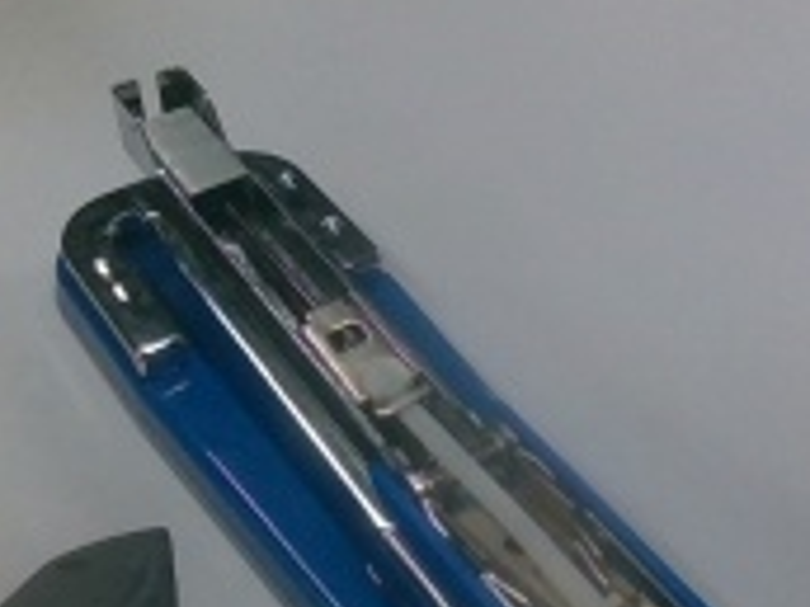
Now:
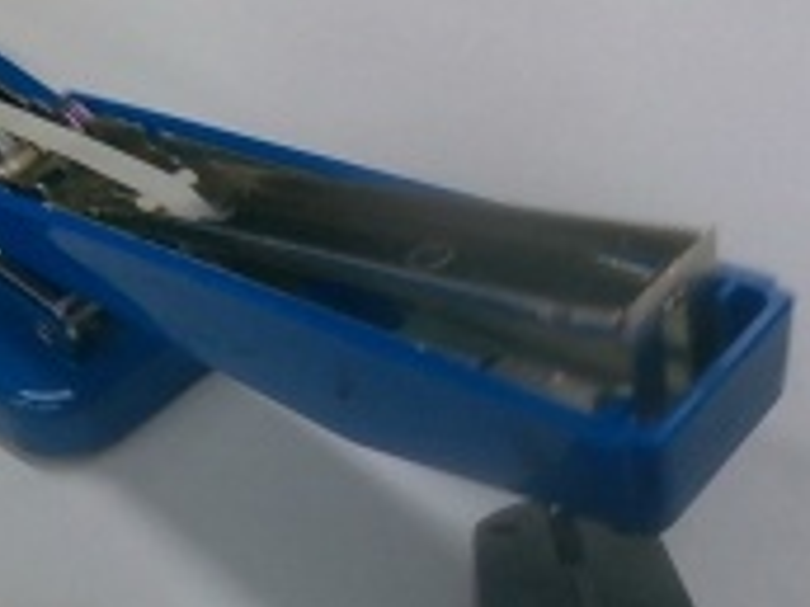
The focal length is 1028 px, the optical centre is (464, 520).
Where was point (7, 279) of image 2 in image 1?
[408, 567]
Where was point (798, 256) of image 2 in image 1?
out of view
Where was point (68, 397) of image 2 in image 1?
out of view
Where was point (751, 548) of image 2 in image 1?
out of view
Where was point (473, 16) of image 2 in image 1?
out of view
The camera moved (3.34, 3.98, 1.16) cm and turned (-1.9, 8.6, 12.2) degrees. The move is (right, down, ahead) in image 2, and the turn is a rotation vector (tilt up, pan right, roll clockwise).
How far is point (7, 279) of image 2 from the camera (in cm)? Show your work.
Same point in image 1: (408, 567)
Lens distortion: small
Corrected for the turn = (408, 567) rotated by (1.9, -8.6, -12.2) degrees = (260, 561)
Disparity in y = 561 - 279 = 282 px
Pixels from centre = 561 - 520 = 41 px
Depth = (focal length × move down - pixels from centre × move ahead) / disparity = (1028 × 3.98 - 41 × 1.16) / 282 = (4091.44 - 47.56) / 282 = 4043.88 / 282 = 14.3 cm
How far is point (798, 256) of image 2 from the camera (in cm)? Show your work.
Same point in image 1: out of view, so can't triangulate
Estimated depth ≈ 17.8 cm
